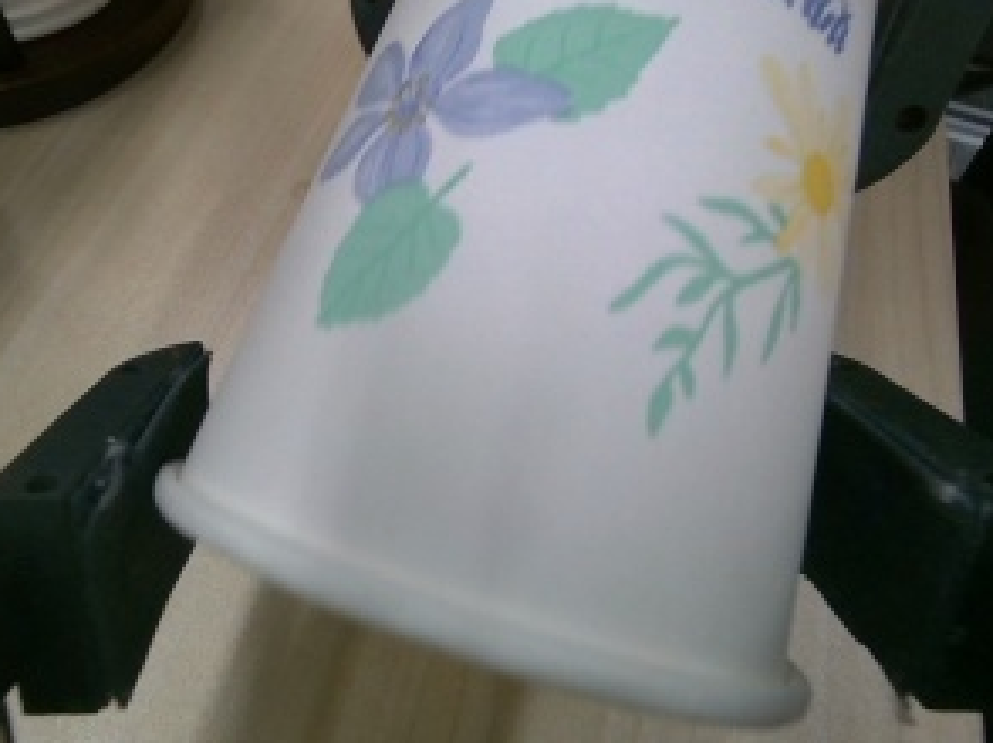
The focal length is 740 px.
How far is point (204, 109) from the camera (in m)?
0.179
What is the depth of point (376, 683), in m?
0.121
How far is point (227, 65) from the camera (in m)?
0.188
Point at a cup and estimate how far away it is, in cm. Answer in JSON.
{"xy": [501, 460], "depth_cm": 4.8}
